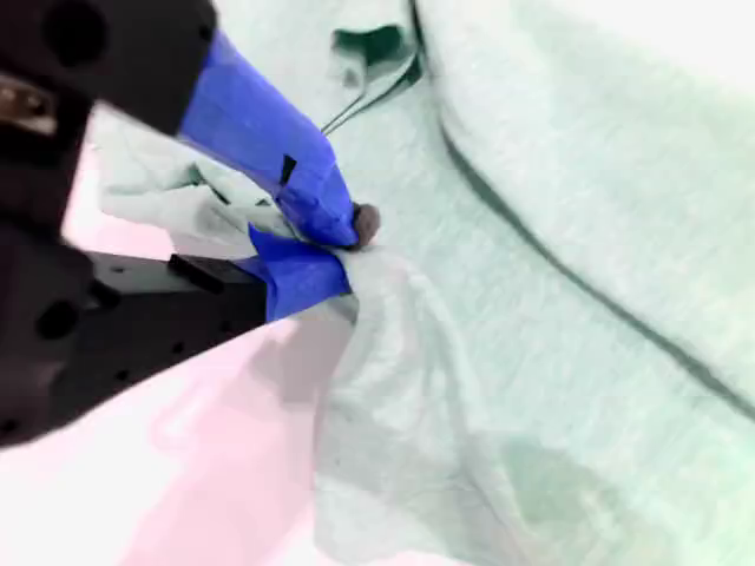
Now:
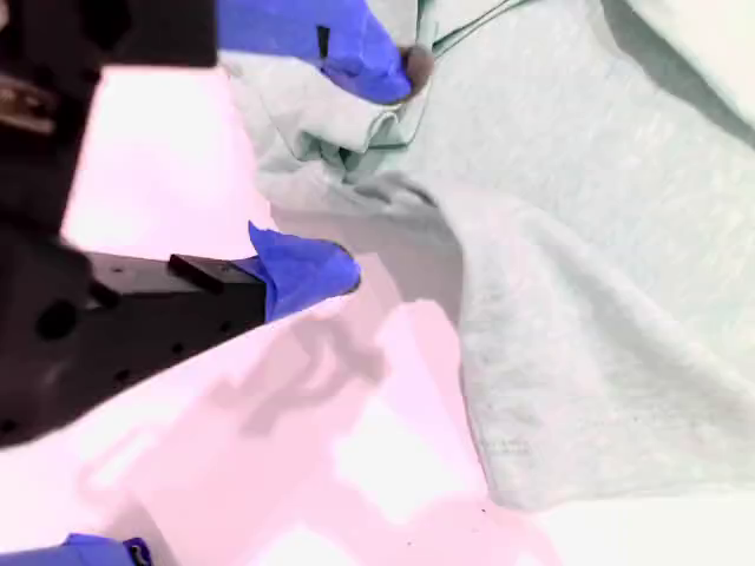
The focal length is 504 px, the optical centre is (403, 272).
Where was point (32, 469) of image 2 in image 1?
[23, 522]
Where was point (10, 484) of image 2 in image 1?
[8, 534]
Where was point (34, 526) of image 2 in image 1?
out of view
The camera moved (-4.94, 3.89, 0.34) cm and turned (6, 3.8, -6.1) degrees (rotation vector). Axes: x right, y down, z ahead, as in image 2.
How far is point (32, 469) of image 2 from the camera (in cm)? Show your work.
In image 1: (23, 522)
Lens distortion: too large to triangulate
Estimated depth ≈ 19.2 cm
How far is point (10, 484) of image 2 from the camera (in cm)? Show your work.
In image 1: (8, 534)
Lens distortion: too large to triangulate
Estimated depth ≈ 19.3 cm
